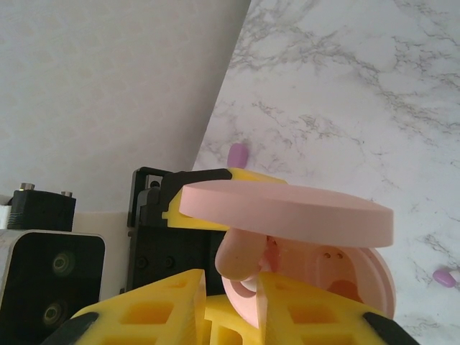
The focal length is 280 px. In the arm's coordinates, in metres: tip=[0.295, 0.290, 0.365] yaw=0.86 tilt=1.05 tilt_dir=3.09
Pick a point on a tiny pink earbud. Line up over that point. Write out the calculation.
Tiny pink earbud: at (448, 278)
Spot straight below the gripper: (247, 281)
Error right in the picture ≈ -0.010 m, after correcting for the viewing angle (in raw pixels, the point is right of the landing spot)
Error up in the picture ≈ -0.010 m
Picture right, in the arm's axes = (cos(yaw), sin(yaw)) = (cos(0.86), sin(0.86)) = (0.652, 0.758)
Picture up, in the arm's axes = (-sin(yaw), cos(yaw)) = (-0.758, 0.652)
Move = error right × picture right + error up × picture up = -0.010 × (0.652, 0.758) + (-0.010) × (-0.758, 0.652) = (0.001, -0.014) m
Target = tip + move = (0.295, 0.290) + (0.001, -0.014) = (0.296, 0.276) m
Distance to move = √(0.001² + (-0.014)²) = 0.014 m
Lined up before the move (within 0.02 m)? 0.014 < 0.02, so yes
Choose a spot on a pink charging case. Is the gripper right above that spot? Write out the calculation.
Pink charging case: at (315, 236)
Spot straight below the gripper: (247, 281)
Error right in the picture ≈ 0.043 m
Error up in the picture ≈ 0.011 m
Picture right, in the arm's axes = (cos(yaw), sin(yaw)) = (cos(0.86), sin(0.86)) = (0.652, 0.758)
Picture up, in the arm's axes = (-sin(yaw), cos(yaw)) = (-0.758, 0.652)
Move = error right × picture right + error up × picture up = 0.043 × (0.652, 0.758) + 0.011 × (-0.758, 0.652) = (0.020, 0.040) m
Target = tip + move = (0.295, 0.290) + (0.020, 0.040) = (0.315, 0.330) m
Distance to move = √(0.020² + 0.040²) = 0.045 m
Lined up (within 0.02 m)? 0.045 ≥ 0.02, so no
